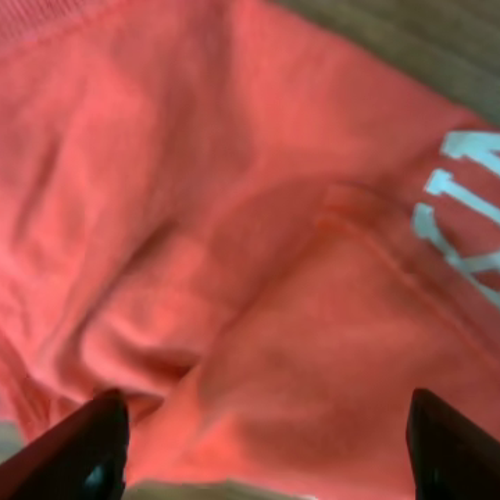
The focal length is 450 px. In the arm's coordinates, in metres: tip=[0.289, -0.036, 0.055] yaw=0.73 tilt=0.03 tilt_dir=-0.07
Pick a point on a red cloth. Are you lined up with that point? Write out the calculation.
Red cloth: at (217, 228)
Spot straight below the gripper: (265, 258)
Error right in the image ≈ -0.017 m
Error up in the image ≈ 0.011 m
Image right, in the arm's axes = (cos(yaw), sin(yaw)) = (cos(0.73), sin(0.73)) = (0.745, 0.667)
Image up, in the arm's axes = (-sin(yaw), cos(yaw)) = (-0.667, 0.745)
Move = error right * image right + error up * image up = -0.017 * (0.745, 0.667) + 0.011 * (-0.667, 0.745) = (-0.020, -0.003) m
Goal = tip + move = (0.289, -0.036) + (-0.020, -0.003) = (0.269, -0.039) m
Distance to move = sqrt((-0.020)^2 + (-0.003)^2) = 0.02022 m
Lined up (within 0.02 m)? 0.02022 >= 0.02, so no
